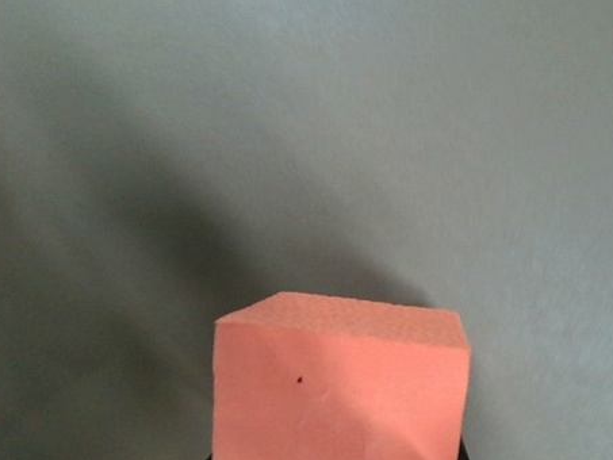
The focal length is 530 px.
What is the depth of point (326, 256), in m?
0.19
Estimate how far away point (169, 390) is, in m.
0.20
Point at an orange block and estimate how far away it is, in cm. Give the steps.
Pixel: (341, 393)
Edges: (214, 437), (459, 440)
Span in the image = sqrt((459 - 214)^2 + (440 - 437)^2) = 245 px
True span: about 5.6 cm
Distance = focal length * true span / span in the image = 530 * 5.6 / 245 = 12.1 cm
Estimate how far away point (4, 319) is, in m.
0.20
